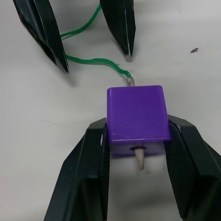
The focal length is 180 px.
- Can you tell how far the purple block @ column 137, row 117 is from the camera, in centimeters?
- 8.5 centimeters
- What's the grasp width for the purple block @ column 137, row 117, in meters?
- 0.029 meters
